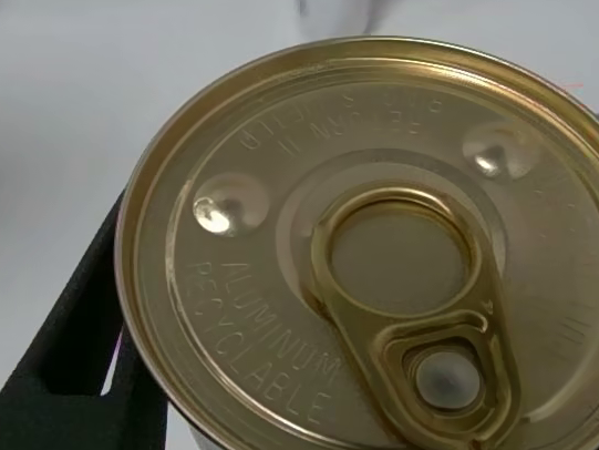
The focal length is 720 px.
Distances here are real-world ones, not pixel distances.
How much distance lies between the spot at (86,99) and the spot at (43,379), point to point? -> approx. 31.3 cm
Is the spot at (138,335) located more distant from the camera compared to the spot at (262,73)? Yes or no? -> no
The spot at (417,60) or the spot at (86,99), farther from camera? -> the spot at (86,99)
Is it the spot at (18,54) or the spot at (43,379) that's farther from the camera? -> the spot at (18,54)
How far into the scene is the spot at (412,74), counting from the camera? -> approx. 11.1 cm
